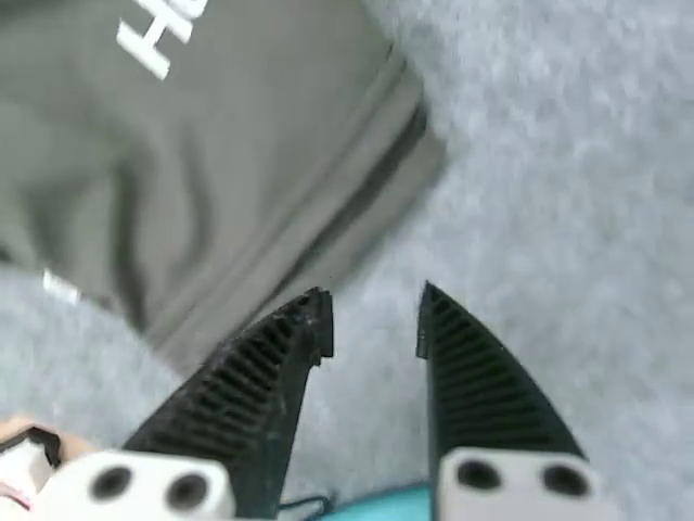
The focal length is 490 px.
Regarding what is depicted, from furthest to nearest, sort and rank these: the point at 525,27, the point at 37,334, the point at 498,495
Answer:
1. the point at 37,334
2. the point at 525,27
3. the point at 498,495

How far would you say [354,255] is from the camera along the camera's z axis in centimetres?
20.5

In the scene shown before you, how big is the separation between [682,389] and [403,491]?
0.145 metres

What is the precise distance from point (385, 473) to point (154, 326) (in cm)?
14.2

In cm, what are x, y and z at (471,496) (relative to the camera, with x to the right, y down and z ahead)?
(1.9, 3.5, 7.1)

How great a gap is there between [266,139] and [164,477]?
134 mm

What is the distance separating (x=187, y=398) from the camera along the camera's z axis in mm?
94

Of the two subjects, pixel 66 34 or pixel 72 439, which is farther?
pixel 72 439

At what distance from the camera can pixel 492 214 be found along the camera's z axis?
0.637 feet

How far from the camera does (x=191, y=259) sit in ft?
0.685

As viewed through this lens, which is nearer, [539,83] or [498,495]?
[498,495]

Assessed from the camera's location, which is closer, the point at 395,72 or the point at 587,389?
the point at 395,72

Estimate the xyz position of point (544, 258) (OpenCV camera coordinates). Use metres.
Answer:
(0.083, 0.002, 0.202)

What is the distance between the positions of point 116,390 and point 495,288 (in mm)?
186

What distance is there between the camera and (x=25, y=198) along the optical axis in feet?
0.641

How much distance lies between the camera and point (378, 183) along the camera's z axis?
19.1 centimetres

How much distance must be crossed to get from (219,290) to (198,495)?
0.144 metres

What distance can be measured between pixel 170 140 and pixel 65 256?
0.229 ft

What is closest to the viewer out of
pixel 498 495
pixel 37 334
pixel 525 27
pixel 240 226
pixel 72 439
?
pixel 498 495

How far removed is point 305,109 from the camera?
180mm

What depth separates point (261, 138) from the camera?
0.185m

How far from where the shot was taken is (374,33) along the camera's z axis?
0.169m

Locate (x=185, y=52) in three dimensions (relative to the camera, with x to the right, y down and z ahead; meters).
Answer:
(-0.054, -0.070, 0.172)
